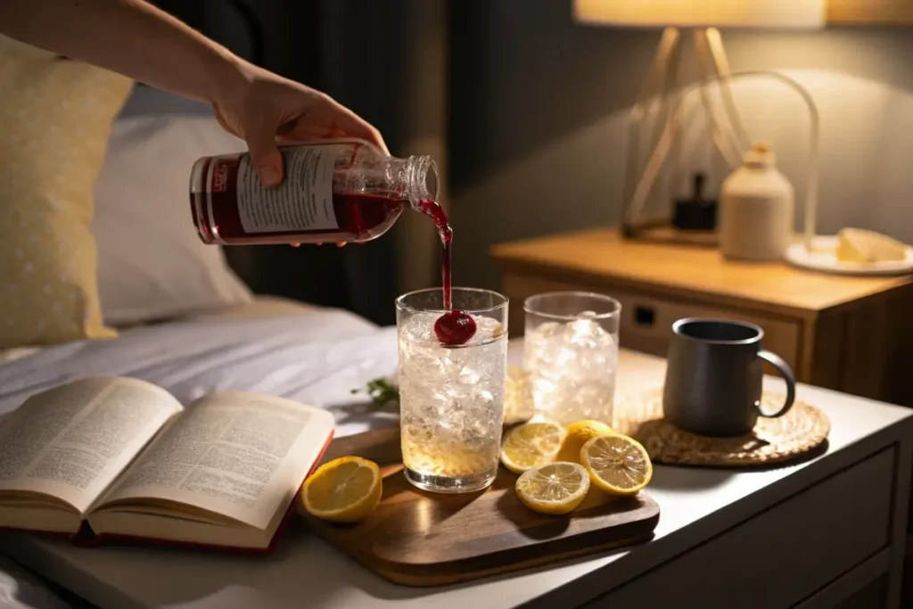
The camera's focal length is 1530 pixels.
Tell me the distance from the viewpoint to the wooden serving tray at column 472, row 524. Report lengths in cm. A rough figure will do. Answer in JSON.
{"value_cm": 105}

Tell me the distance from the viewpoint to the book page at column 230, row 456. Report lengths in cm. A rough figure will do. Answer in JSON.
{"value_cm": 109}

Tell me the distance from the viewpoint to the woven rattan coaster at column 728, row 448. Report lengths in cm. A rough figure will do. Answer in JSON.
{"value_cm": 118}

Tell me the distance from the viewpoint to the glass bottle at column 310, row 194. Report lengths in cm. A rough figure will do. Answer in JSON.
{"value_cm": 115}

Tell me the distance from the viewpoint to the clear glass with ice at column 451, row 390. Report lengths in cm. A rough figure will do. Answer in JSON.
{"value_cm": 108}

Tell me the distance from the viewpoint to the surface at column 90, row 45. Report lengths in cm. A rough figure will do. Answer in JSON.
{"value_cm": 125}

